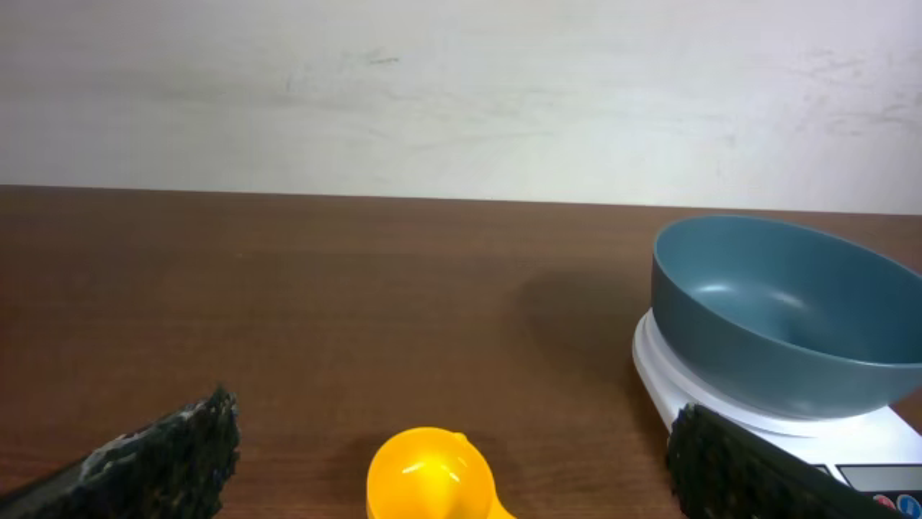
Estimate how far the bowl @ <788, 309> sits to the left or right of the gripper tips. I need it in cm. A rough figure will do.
right 25
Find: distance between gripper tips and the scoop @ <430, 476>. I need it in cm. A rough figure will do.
18
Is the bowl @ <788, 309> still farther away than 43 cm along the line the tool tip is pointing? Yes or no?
No.
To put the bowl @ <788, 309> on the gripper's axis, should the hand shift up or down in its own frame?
down
